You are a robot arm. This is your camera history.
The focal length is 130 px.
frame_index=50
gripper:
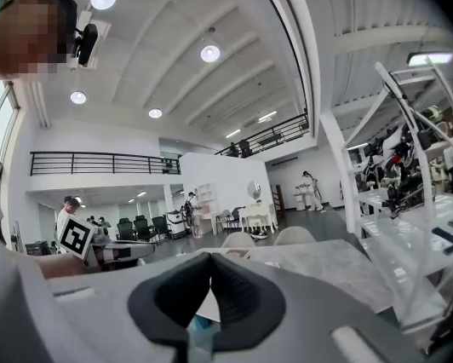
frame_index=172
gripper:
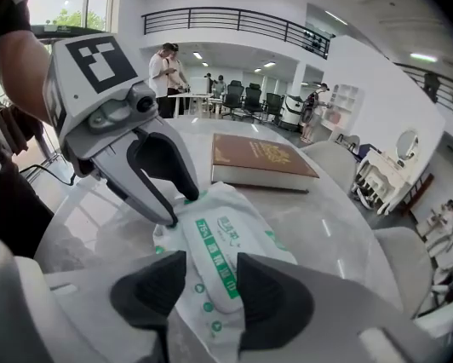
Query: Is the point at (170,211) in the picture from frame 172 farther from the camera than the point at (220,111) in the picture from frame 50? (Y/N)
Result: N
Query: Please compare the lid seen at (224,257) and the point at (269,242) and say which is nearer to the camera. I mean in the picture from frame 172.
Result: The lid seen at (224,257)
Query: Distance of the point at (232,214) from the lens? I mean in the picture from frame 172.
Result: 0.14 meters
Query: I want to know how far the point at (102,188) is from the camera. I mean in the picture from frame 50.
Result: 3.36 meters
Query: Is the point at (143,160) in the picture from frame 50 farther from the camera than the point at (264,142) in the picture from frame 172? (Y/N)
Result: Y
